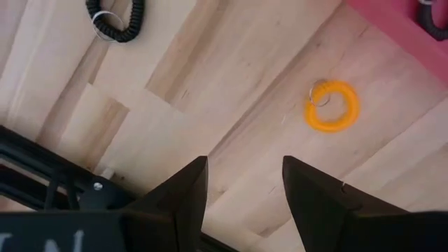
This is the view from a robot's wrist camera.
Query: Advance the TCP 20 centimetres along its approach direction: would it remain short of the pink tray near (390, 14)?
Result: Nope.
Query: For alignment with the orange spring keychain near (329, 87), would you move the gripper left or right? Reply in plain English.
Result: That's right.
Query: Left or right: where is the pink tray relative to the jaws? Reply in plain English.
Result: Should be right.
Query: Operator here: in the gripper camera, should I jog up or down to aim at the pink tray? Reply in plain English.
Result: Up, in its own frame.
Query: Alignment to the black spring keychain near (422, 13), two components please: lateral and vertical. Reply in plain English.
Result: 14.3 centimetres right and 7.9 centimetres up in the gripper's frame.
